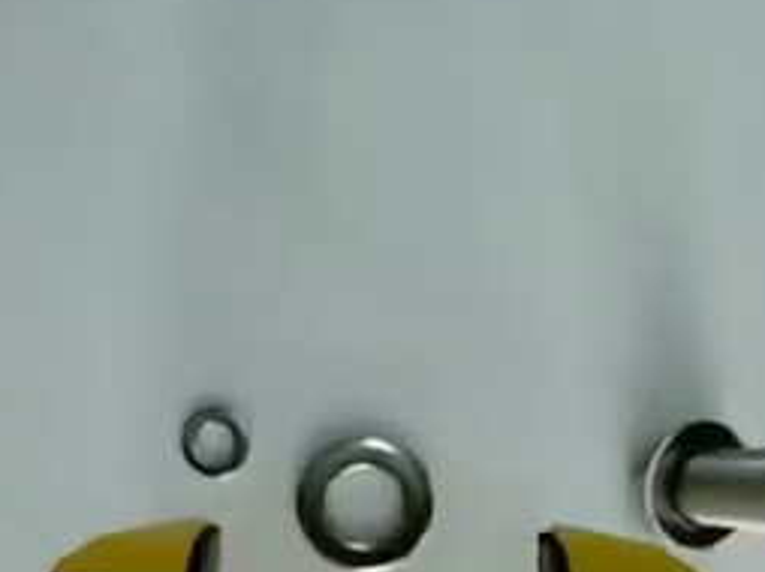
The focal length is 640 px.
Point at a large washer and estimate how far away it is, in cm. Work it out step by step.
Location: (365, 498)
Opposite edges: (296, 502), (432, 502)
Apparent size = 432 - 296 = 136 px
True size ≈ 3.5 cm
Depth = focal length · true size / apparent size = 640 · 3.5 / 136 = 16.5 cm
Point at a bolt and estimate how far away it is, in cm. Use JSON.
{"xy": [757, 486], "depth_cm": 10.5}
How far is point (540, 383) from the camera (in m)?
0.165
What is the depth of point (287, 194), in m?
0.185
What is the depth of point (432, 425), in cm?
16.3
